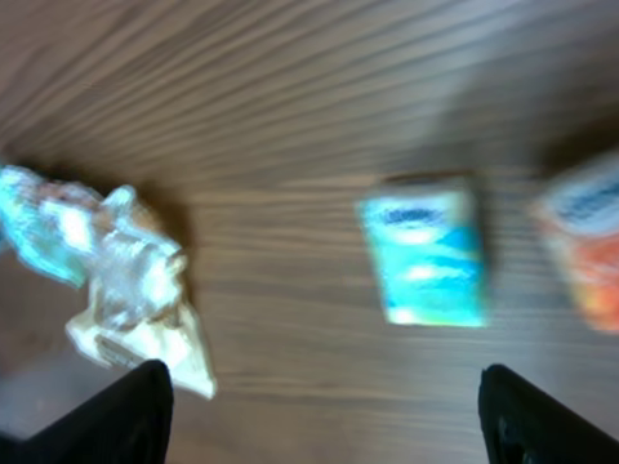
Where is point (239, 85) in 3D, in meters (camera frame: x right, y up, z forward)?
(-0.040, 0.084, 0.243)

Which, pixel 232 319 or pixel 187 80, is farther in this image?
pixel 232 319

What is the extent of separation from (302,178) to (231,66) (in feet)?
0.245

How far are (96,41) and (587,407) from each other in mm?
376

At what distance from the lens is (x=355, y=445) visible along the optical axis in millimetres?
343

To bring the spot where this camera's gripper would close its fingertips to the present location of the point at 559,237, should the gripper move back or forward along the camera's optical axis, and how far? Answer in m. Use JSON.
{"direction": "forward", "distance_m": 0.070}

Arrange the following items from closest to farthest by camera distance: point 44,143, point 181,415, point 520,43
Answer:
point 520,43 → point 44,143 → point 181,415

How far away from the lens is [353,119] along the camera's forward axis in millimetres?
218

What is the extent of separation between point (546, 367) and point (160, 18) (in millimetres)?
300

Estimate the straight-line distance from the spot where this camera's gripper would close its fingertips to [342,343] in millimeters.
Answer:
207

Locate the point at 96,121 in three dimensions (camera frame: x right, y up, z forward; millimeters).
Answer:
(-155, 81, 314)

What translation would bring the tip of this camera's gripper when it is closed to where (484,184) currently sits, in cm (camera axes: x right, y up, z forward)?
(8.0, 5.8, 10.5)

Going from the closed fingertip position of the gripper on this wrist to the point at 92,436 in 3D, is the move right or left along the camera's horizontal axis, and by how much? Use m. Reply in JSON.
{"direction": "left", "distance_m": 0.038}

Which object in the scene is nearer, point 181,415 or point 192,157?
point 192,157

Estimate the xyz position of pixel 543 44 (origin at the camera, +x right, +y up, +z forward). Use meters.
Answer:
(0.096, 0.077, 0.164)

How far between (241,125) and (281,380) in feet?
0.692

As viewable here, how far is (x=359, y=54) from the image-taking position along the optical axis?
0.663 feet

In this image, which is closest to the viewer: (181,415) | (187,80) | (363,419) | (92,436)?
(92,436)

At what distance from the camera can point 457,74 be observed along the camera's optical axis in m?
0.185

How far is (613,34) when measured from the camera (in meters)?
0.152

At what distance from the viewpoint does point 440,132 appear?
199mm

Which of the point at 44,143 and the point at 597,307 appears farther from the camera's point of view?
the point at 44,143

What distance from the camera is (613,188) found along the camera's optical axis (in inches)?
5.85

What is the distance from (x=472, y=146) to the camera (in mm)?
195

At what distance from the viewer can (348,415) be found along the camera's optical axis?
1.083 feet

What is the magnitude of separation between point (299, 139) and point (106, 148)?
0.169 meters

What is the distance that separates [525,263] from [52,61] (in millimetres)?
341
